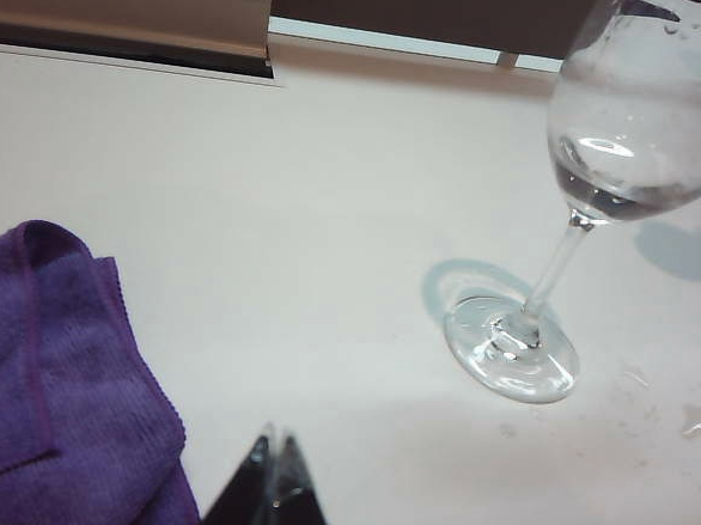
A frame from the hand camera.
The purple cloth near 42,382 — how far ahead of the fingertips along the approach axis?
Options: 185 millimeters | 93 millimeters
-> 93 millimeters
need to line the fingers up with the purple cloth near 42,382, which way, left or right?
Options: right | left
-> left
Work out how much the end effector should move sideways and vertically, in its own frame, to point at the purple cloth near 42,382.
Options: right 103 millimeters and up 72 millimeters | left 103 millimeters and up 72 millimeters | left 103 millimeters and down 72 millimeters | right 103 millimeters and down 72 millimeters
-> left 103 millimeters and down 72 millimeters
